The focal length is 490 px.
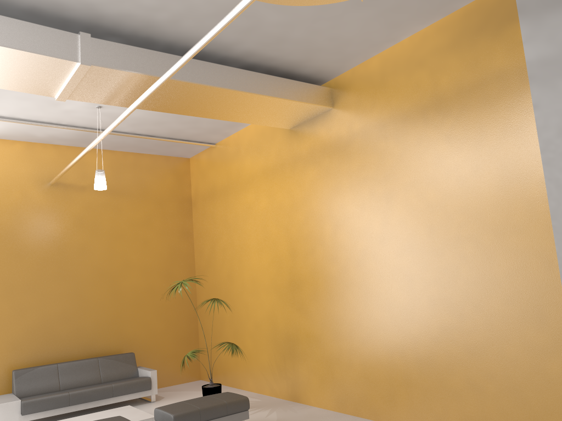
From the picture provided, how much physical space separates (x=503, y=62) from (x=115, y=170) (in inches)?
274

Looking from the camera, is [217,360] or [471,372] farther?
[217,360]

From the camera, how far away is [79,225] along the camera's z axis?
867 centimetres

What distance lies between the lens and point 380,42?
5804 millimetres

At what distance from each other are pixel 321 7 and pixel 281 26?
515 mm

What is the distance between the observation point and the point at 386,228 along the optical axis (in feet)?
19.4

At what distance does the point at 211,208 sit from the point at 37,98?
371 cm

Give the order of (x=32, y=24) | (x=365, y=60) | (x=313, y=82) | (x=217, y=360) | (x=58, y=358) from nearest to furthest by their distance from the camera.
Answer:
(x=32, y=24), (x=365, y=60), (x=313, y=82), (x=58, y=358), (x=217, y=360)

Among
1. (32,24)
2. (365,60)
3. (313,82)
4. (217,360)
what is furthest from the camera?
(217,360)

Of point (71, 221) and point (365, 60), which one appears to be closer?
point (365, 60)

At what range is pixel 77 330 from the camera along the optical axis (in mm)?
8370

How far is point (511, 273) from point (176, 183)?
6.94 m

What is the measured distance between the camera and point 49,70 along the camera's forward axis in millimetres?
4825

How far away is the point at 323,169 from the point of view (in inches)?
270

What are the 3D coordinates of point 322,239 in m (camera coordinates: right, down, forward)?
(0.59, 0.41, 6.82)

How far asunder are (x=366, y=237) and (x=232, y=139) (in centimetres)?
369

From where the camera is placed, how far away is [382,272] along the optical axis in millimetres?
5942

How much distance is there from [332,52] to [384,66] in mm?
668

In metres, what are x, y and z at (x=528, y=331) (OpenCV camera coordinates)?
(2.30, 1.12, 4.51)

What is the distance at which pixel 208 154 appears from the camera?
9.58 m

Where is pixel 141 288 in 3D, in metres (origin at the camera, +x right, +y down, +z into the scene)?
(-2.62, 1.47, 9.16)

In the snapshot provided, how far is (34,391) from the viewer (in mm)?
7395

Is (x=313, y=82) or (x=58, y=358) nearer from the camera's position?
(x=313, y=82)
